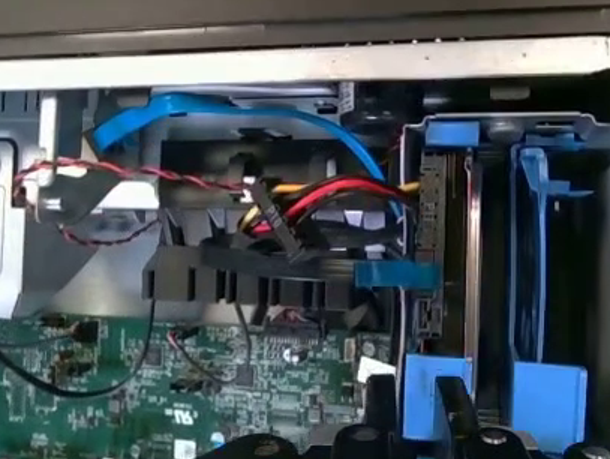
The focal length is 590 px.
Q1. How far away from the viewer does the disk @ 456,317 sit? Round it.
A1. About 18 centimeters.

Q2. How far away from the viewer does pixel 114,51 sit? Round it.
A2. About 20 centimeters.

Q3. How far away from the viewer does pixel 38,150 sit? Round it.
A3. About 30 centimeters.

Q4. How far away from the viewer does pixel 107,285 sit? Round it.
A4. About 39 centimeters.

